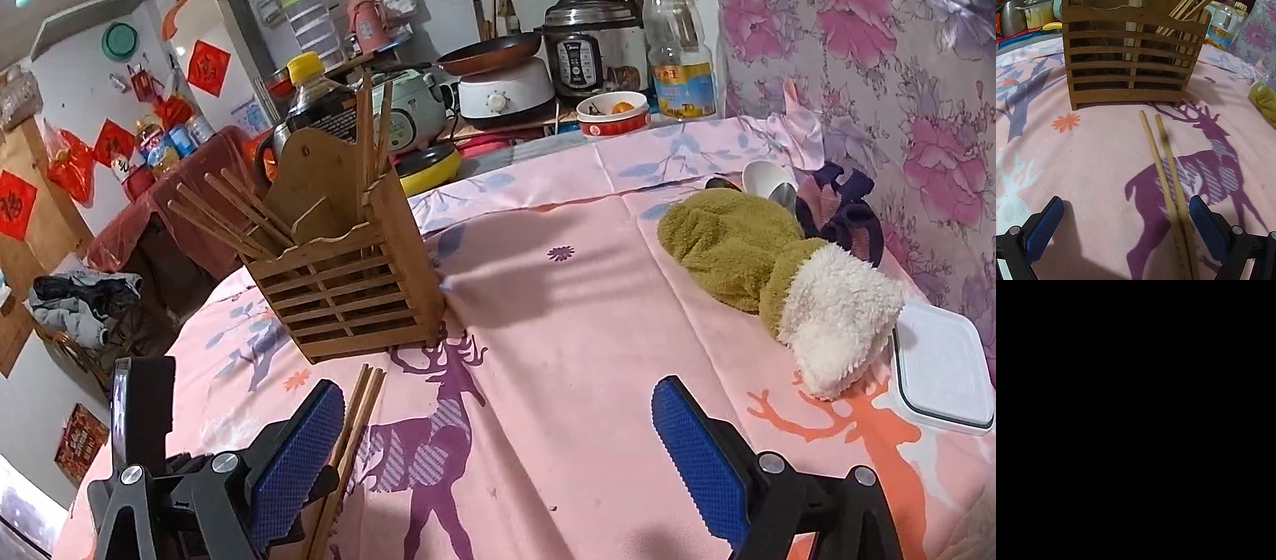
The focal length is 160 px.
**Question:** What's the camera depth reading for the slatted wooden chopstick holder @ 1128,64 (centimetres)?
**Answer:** Approximately 14.7 cm

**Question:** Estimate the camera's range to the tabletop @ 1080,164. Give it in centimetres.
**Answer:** Approximately 12.7 cm

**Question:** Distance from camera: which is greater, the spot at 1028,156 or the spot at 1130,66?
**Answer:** The spot at 1130,66

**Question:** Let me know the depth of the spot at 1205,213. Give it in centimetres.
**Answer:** Approximately 8.5 cm

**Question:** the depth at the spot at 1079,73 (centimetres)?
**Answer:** Approximately 14.5 cm

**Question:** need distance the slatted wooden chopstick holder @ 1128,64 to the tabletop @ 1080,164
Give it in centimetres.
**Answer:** Approximately 10.8 cm

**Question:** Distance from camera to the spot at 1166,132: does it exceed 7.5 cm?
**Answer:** Yes

